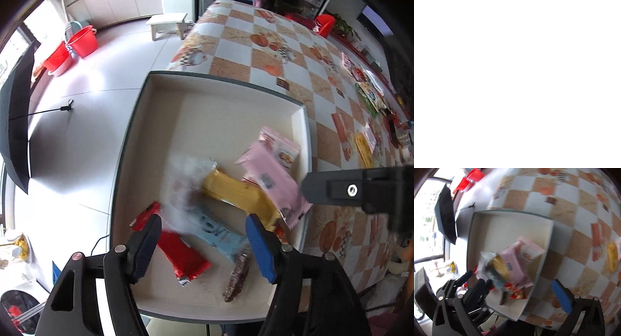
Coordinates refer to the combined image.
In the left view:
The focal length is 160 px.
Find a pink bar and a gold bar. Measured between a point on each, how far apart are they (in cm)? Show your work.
Pink bar: pixel (272, 181), depth ≈ 14.3 cm
Gold bar: pixel (238, 196), depth ≈ 15.5 cm
Difference across the image ≈ 3.5 cm
Depth difference = 15.5 − 14.3 = 1.2 cm
Distance = √(difference across the image² + depth difference²) = √(3.5² + 1.2²) = 3.7 cm
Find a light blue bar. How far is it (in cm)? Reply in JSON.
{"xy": [217, 230], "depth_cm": 15.7}
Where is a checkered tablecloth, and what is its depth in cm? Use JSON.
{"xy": [284, 62], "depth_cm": 22.2}
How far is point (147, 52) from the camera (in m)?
0.222
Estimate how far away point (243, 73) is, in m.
0.211
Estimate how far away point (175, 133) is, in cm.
18.4
